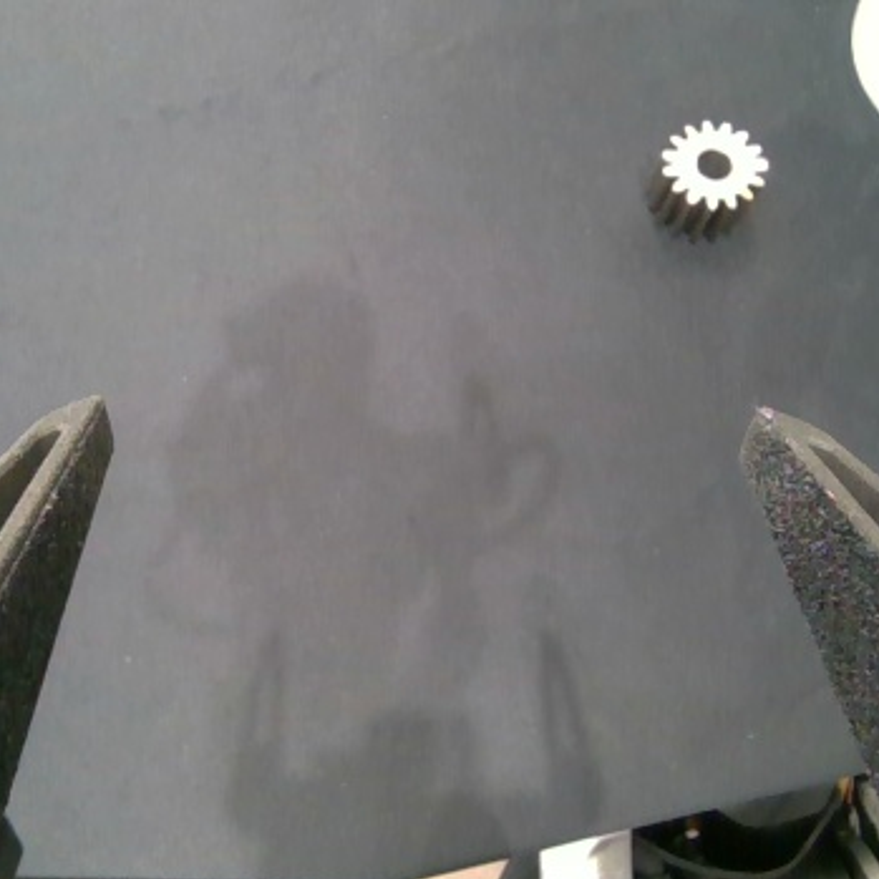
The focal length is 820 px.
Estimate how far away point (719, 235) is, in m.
0.358
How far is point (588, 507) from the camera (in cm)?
33.1
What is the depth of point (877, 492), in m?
0.102
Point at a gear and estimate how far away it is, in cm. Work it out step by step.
Location: (708, 177)
Edge pixels: (664, 155), (750, 203)
Span in the image = √((750 − 664)² + (203 − 155)²) = 98 px
Real span ≈ 4.0 cm
Depth = focal length × real span / span in the image = 820 × 4.0 / 98 = 33.5 cm
